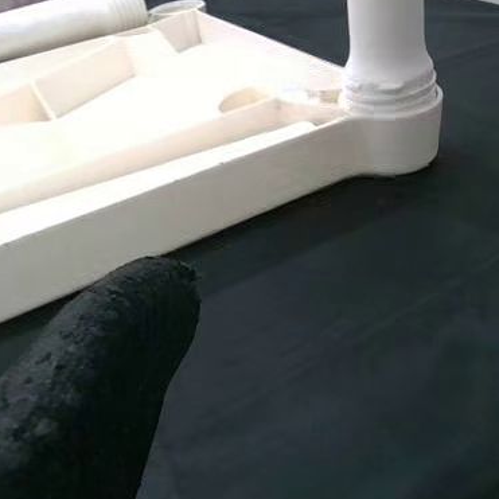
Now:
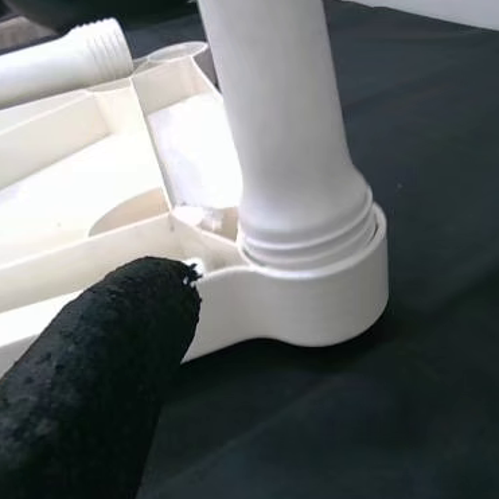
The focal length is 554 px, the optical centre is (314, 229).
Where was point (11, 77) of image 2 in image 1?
[51, 30]
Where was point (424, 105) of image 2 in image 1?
[460, 80]
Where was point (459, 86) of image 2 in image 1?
[495, 64]
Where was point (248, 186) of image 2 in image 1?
moved
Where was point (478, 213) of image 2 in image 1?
out of view
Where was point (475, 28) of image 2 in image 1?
out of view
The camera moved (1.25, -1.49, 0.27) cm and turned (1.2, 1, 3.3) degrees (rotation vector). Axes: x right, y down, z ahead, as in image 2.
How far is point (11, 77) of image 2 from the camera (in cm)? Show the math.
In image 1: (51, 30)
Lens distortion: small
Corrected for the turn = (51, 30) rotated by (-1.2, -1, -3.3) degrees = (30, 57)
Disparity in y = 57 - 77 = -20 px
Pixels from centre = 57 - 229 = -172 px
Depth = (focal length * move down - pixels from centre * move ahead) / disparity = (554 * (-1.49) - (-172) * 0.27) / (-20) = (-825.46 - (-46.44)) / (-20) = -779.02 / (-20) = 39.0 cm
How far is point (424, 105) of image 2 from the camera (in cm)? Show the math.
In image 1: (460, 80)
Lens distortion: small
Corrected for the turn = (460, 80) rotated by (-1.2, -1, -3.3) degrees = (441, 85)
Disparity in y = 85 - 105 = -20 px
Pixels from centre = 85 - 229 = -144 px
Depth = (focal length * move down - pixels from centre * move ahead) / disparity = (554 * (-1.49) - (-144) * 0.27) / (-20) = (-825.46 - (-38.88)) / (-20) = -786.58 / (-20) = 39.3 cm
